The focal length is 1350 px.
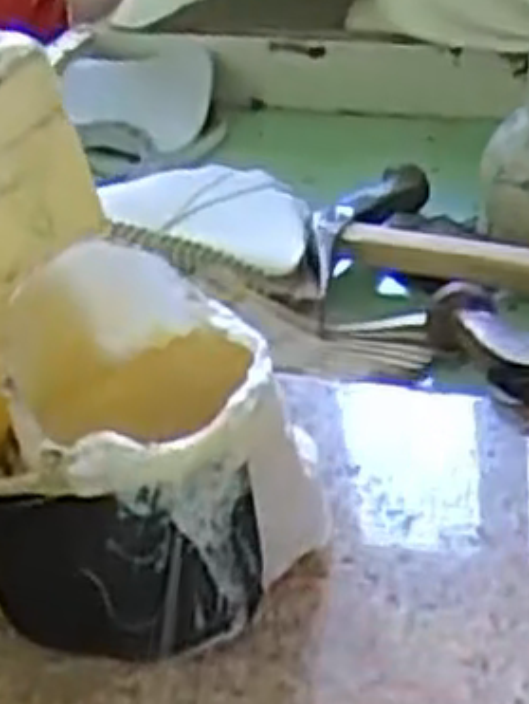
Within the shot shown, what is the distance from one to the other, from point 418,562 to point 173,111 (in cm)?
40.4

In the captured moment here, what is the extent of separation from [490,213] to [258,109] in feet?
0.726

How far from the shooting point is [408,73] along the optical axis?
2.571 feet

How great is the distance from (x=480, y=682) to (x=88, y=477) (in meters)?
0.139

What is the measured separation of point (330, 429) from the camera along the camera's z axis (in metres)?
0.543

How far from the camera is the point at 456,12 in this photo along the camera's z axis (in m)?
0.751

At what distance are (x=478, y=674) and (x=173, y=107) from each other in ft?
1.512

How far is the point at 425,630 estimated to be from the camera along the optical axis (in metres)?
0.450

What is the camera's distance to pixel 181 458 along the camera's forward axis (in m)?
0.427

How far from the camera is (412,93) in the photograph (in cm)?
79.1

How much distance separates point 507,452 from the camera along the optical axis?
20.30 inches

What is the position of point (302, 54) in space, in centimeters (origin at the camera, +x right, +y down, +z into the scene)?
(2.3, -18.0, 80.4)

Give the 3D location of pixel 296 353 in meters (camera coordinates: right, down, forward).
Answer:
(0.014, 0.001, 0.591)

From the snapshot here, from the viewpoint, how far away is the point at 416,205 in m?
0.713

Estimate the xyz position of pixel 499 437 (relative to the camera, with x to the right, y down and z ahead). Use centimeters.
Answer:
(9.3, 3.3, 52.9)

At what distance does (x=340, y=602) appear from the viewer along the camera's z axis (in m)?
0.466
